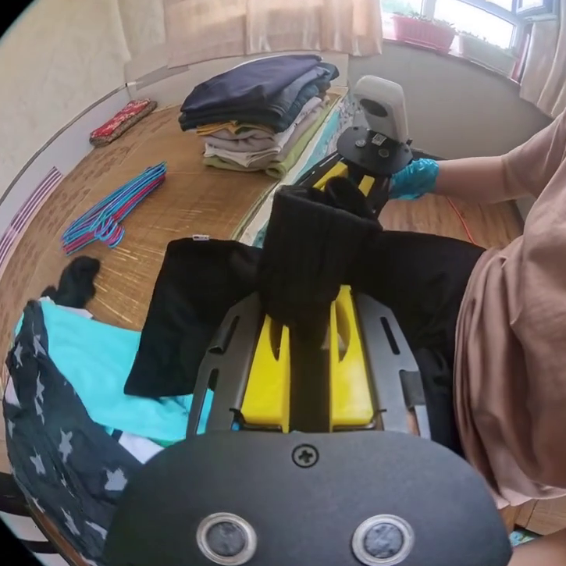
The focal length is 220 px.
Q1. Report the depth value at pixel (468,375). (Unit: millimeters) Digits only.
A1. 214

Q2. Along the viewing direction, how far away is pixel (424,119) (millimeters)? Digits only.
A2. 1362

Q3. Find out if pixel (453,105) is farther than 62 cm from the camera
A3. Yes.

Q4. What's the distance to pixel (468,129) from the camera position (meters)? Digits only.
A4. 1.198

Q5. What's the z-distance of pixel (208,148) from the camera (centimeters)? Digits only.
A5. 66.2

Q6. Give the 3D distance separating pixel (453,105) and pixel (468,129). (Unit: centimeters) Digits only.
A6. 26.4

